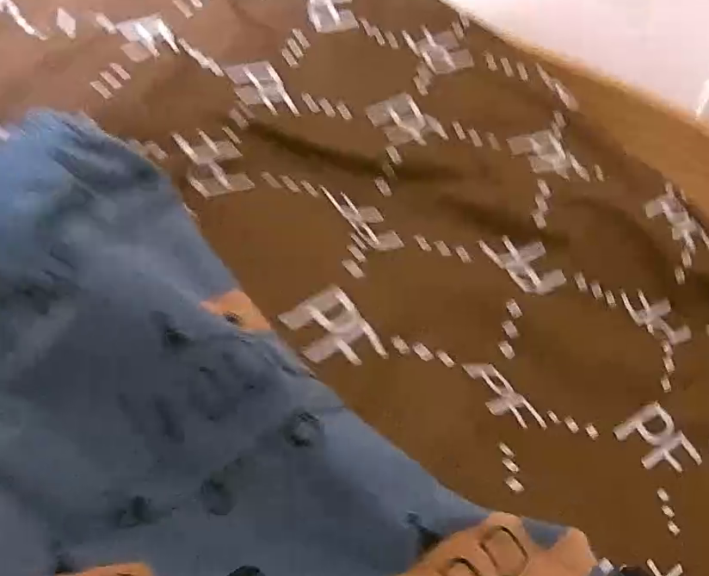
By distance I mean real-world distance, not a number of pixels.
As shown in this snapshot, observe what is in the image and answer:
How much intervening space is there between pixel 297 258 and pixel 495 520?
127mm

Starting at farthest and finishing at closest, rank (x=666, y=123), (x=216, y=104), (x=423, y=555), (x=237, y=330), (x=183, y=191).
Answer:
1. (x=666, y=123)
2. (x=216, y=104)
3. (x=183, y=191)
4. (x=237, y=330)
5. (x=423, y=555)

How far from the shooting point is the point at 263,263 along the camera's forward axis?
25.3cm

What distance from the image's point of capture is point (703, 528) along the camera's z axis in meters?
0.21

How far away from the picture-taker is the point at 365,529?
0.18 m

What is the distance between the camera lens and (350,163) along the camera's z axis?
30.9 cm

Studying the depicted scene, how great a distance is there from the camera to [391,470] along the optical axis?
188mm

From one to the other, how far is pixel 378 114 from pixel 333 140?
0.03 meters

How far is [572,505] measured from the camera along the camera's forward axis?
8.24 inches

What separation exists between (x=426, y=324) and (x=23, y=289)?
0.501 ft

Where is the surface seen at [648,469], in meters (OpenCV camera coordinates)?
(0.120, 0.072, 0.236)

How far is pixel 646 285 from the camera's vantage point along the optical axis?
11.33 inches

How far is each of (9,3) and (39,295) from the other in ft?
0.69

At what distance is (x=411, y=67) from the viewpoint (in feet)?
1.13

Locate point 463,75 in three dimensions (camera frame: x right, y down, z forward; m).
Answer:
(0.057, -0.121, 0.345)

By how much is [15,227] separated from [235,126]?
12.1cm

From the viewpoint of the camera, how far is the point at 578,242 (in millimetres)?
288

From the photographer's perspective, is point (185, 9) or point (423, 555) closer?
point (423, 555)

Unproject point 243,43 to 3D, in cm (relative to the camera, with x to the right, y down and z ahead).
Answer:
(-6.2, -13.3, 32.7)

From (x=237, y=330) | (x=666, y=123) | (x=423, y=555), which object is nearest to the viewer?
(x=423, y=555)

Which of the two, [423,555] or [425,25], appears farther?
[425,25]

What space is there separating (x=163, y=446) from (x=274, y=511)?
0.133ft

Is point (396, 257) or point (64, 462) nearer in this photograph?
point (64, 462)
